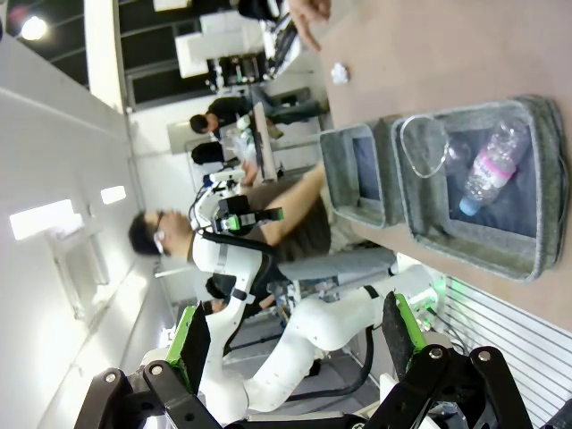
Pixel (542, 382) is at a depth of 0.48m.
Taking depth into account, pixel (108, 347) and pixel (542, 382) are 3.37m apart.
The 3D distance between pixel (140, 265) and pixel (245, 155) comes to 3.43m.
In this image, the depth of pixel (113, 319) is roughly 3.16m.
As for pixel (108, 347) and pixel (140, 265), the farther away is pixel (140, 265).
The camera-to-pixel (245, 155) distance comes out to 2.54m.
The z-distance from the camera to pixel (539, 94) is 0.30m.
